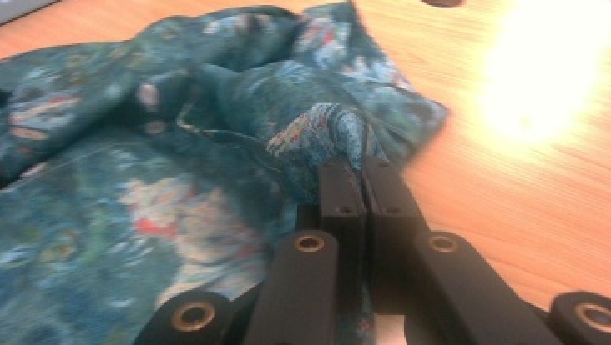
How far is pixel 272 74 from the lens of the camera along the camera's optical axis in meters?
0.22

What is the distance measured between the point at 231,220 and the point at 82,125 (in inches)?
4.12

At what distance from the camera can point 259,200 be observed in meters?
0.21

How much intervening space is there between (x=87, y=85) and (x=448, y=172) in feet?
0.78

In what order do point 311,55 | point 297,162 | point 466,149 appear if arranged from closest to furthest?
point 297,162
point 466,149
point 311,55

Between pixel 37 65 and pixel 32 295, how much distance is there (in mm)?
180

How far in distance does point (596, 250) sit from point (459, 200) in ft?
0.24

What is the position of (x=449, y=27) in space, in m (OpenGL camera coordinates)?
(0.141, 0.142, -0.344)

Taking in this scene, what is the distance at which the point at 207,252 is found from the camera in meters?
0.20

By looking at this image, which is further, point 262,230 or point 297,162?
point 262,230

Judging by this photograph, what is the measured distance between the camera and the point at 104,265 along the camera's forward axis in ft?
0.61

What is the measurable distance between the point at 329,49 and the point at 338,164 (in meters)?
0.19

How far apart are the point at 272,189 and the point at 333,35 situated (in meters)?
0.15

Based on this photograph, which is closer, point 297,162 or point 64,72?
point 297,162

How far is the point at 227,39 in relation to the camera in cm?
26.0

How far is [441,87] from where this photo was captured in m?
0.28

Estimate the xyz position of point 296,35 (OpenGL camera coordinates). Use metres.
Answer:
(-0.007, 0.110, -0.289)

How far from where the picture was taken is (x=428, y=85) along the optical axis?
285mm

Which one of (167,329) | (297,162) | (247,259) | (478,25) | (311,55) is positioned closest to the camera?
(167,329)

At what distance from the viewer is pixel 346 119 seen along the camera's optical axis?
0.15 m

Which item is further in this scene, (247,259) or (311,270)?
(247,259)

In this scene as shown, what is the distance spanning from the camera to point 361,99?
0.23m

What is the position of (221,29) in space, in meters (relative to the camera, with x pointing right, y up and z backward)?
(-0.060, 0.103, -0.259)
